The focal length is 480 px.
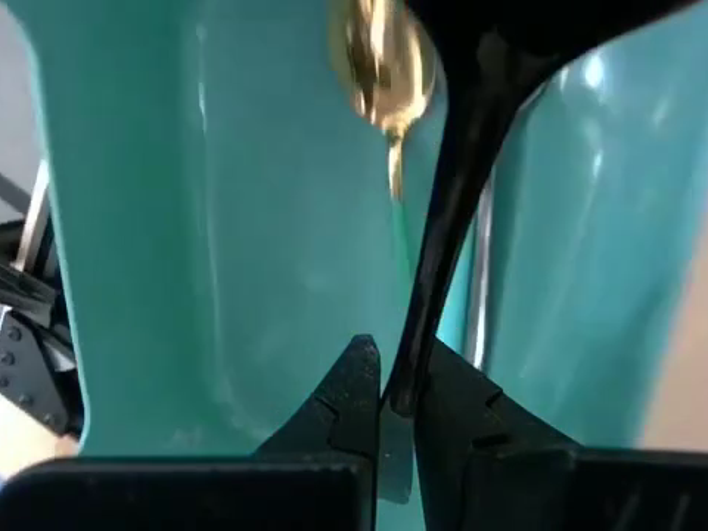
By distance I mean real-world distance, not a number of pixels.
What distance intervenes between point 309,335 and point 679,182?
0.560 ft

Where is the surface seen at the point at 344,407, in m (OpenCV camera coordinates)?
(-0.002, 0.021, 0.070)

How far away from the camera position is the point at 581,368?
0.211 m

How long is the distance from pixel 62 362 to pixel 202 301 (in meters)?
0.094

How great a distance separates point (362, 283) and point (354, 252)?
0.015 m

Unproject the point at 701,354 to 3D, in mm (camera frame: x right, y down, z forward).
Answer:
(142, 37, 197)

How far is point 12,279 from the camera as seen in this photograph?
24.9 centimetres

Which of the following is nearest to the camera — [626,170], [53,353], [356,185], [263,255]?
[626,170]

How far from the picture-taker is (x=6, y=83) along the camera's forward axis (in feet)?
3.986

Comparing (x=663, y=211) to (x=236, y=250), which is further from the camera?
(x=236, y=250)

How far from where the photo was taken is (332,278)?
0.229m

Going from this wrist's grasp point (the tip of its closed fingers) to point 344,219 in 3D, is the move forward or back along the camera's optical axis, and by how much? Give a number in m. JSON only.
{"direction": "forward", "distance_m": 0.109}

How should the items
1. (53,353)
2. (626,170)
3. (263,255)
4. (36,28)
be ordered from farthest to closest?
(53,353), (263,255), (626,170), (36,28)

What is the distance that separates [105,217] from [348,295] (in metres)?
0.110

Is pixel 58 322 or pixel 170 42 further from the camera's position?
pixel 58 322

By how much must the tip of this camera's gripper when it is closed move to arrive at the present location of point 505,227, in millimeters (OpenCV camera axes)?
(55, -36, 91)

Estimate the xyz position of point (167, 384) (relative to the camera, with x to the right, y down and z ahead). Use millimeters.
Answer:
(-95, 60, 240)

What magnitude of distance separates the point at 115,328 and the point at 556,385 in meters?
0.197

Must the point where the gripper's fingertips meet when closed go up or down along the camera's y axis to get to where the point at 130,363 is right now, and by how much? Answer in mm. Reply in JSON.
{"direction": "down", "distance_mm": 25}

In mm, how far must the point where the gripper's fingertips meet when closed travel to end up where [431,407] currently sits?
37

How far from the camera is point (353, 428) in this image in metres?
0.064

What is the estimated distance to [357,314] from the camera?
0.754ft

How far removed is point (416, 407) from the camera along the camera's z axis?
0.081m

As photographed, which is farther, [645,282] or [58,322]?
[58,322]

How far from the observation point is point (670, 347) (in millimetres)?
199

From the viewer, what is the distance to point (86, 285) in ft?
0.606

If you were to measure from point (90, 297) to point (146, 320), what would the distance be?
1.41 inches
